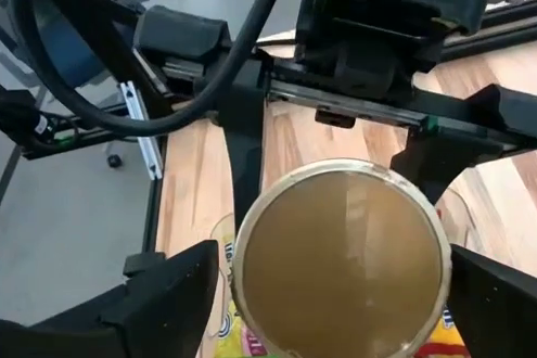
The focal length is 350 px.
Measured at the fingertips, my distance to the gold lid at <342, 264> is 0.014 meters.
